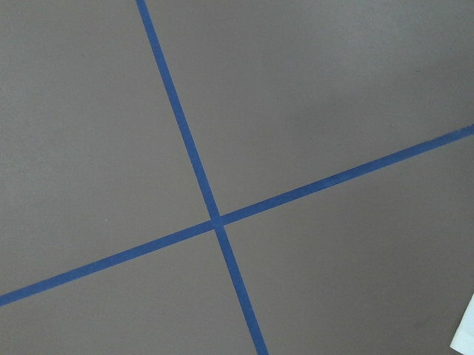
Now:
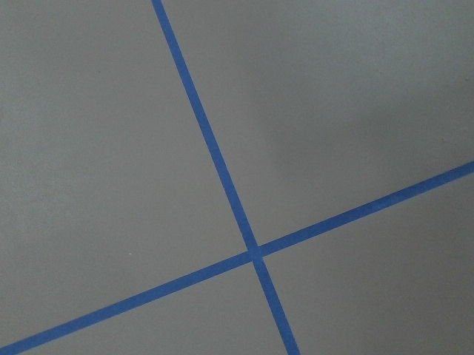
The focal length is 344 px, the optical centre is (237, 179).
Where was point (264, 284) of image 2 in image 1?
[223, 249]
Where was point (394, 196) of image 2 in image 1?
[344, 174]
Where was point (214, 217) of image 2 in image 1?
[182, 190]
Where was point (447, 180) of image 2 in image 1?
[393, 161]
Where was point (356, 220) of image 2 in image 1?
[309, 195]
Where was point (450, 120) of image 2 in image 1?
[399, 108]
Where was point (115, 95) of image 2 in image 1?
[96, 77]
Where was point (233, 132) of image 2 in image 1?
[203, 114]
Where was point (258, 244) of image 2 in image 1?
[221, 214]
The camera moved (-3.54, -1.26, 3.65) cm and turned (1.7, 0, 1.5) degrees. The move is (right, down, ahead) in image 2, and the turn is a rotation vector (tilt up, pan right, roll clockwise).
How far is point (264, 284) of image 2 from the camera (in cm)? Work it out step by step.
In image 1: (223, 249)
Lens distortion: small
With the camera's turn undone = (223, 249) rotated by (-1.7, 0, -1.5) degrees = (225, 260)
Disparity in x = 225 - 264 = -39 px
Pixels from centre = 225 - 237 = -12 px
Depth = (focal length * move right - pixels from centre * move ahead) / disparity = (344 * (-3.54) - (-12) * 3.65) / (-39) = (-1217.76 - (-43.8)) / (-39) = -1173.96 / (-39) = 30.1 cm
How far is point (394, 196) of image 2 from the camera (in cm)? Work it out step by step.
In image 1: (344, 174)
Lens distortion: small
With the camera's turn undone = (344, 174) rotated by (-1.7, 0, -1.5) degrees = (344, 181)
Disparity in x = 344 - 394 = -50 px
Pixels from centre = 344 - 237 = 107 px
Depth = (focal length * move right - pixels from centre * move ahead) / disparity = (344 * (-3.54) - 107 * 3.65) / (-50) = (-1217.76 - 390.55) / (-50) = -1608.31 / (-50) = 32.2 cm
